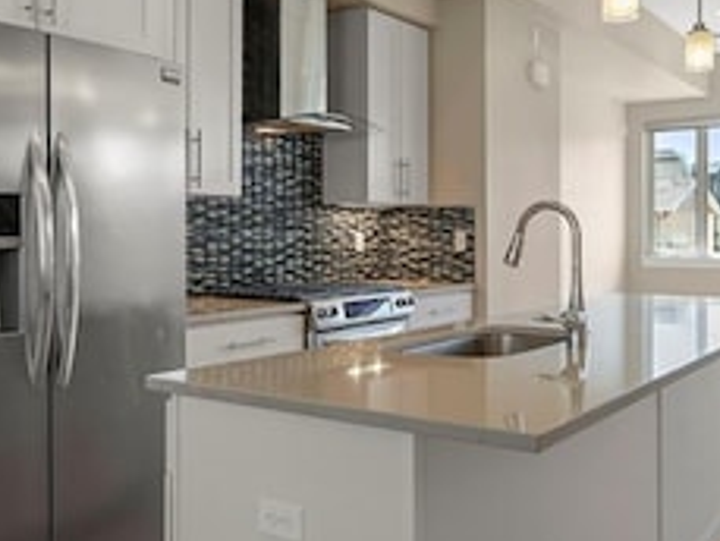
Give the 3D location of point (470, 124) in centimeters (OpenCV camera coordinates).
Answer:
(65, -86, 480)

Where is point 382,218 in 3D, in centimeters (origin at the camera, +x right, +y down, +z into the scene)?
(16, -34, 527)

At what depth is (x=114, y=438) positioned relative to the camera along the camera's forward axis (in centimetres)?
277

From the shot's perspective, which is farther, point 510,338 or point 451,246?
point 451,246

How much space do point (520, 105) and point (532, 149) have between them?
0.30m

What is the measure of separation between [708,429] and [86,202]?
2.33 meters

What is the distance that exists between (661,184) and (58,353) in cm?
781

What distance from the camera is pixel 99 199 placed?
2.67 meters

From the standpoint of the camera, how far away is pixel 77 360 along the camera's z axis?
8.64 ft

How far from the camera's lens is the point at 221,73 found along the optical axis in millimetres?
3745

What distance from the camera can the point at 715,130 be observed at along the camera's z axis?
334 inches

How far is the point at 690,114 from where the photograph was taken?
8.52 metres

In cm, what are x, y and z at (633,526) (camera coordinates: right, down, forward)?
(79, 73, 240)

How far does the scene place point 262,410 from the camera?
1664 mm

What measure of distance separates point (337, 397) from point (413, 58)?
3.55 metres

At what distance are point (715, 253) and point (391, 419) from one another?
7.93 meters

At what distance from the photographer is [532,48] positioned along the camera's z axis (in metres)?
5.21

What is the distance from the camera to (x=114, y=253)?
2.73m

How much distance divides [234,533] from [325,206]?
334 centimetres

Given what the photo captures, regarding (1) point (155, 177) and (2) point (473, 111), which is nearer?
(1) point (155, 177)
